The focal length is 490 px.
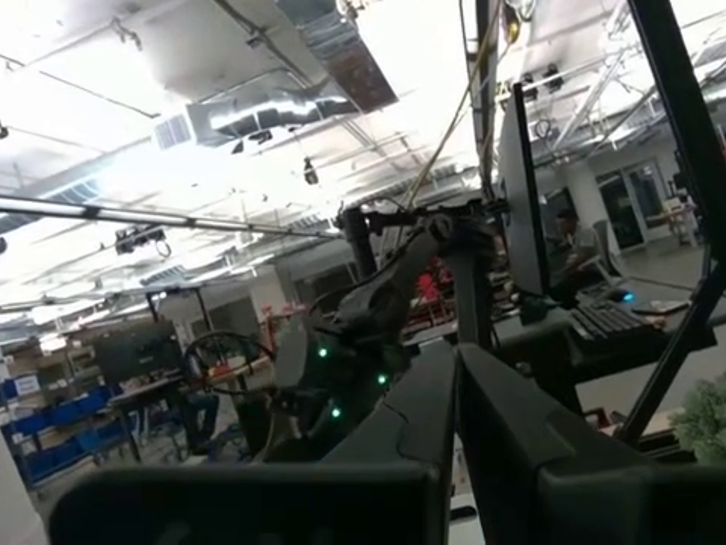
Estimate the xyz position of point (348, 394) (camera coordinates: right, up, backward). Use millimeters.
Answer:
(-14, -131, -530)

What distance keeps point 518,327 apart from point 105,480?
3.825 feet

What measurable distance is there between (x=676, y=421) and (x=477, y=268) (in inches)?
12.63

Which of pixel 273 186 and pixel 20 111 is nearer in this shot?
pixel 20 111

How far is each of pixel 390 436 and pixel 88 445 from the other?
4997 mm

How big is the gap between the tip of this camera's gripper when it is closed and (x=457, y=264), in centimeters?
61.8

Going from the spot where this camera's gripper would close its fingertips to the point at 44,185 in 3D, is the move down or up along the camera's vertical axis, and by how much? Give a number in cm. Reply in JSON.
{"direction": "up", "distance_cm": 71.6}

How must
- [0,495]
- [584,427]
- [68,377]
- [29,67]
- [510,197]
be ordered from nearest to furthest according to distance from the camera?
[584,427] → [0,495] → [510,197] → [29,67] → [68,377]

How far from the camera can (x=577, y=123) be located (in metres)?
4.810

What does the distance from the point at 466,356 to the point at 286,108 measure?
4.148 meters

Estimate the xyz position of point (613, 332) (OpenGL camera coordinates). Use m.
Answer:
(0.524, -0.125, -0.975)

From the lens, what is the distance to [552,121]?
486.7cm

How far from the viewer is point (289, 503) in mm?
36

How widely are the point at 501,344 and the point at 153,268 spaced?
493.6 cm

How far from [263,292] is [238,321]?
0.405m

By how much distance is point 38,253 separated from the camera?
16.040 ft

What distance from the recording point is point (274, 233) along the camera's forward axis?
5374 mm

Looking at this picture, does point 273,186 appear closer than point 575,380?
No

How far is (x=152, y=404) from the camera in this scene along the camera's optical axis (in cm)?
453.9

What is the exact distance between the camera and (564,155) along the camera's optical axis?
4.882 metres

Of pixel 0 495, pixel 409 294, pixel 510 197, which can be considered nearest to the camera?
pixel 0 495

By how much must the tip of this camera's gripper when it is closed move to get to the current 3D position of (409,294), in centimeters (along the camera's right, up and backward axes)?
(3.6, -0.6, -47.8)

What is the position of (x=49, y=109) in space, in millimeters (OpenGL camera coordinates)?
(-2173, 1133, -3629)

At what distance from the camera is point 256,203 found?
5353 millimetres

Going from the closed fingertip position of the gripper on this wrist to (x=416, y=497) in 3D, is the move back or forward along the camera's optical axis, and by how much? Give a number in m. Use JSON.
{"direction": "back", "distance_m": 0.073}

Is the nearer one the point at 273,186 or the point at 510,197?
the point at 510,197

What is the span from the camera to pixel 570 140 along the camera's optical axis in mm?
4888
